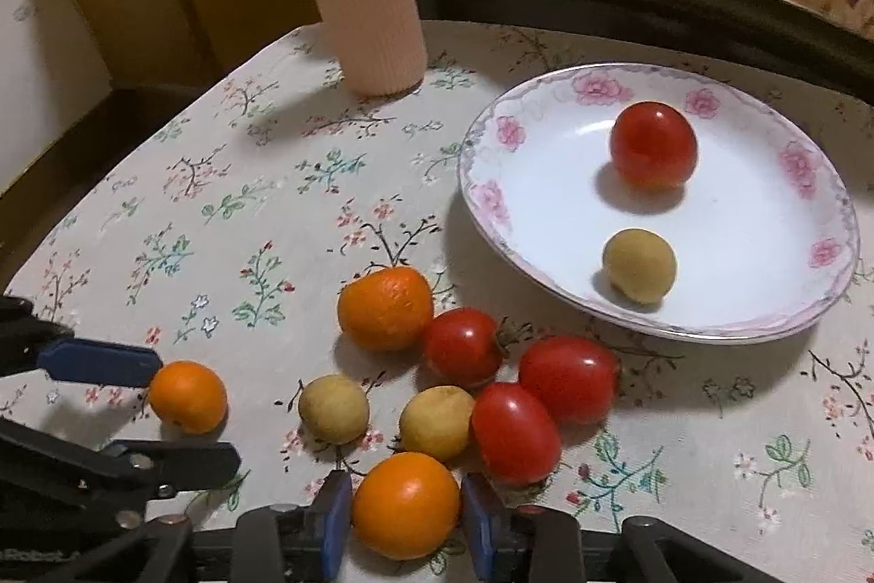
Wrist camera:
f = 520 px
Which way across the photo must the red tomato at (516,435) be dragged so that it reaches the white plate at (762,230)? Pick right or left.
[a] left
[b] right
=> [b] right
Pick right or left: which side of the small tan fruit at (333,404) is the white plate at (762,230) on in the image?
[a] right
[b] left
=> [a] right
So the gripper opens to 1 cm. Is the red tomato at (516,435) narrow enough for it?
[a] No
[b] Yes
=> [a] No
Please say whether the small tan fruit at (333,404) is too wide for gripper fingers that open to 3.5 cm.
[a] Yes
[b] No
=> [b] No
Vertical direction only, in the image: which way is the white plate at (762,230) from the small tan fruit at (333,404), up or down?
[a] up
[b] down
=> [a] up
Picture-wise, does getting the red tomato at (516,435) to the white plate at (762,230) require moving it down or up?
[a] down
[b] up
=> [b] up
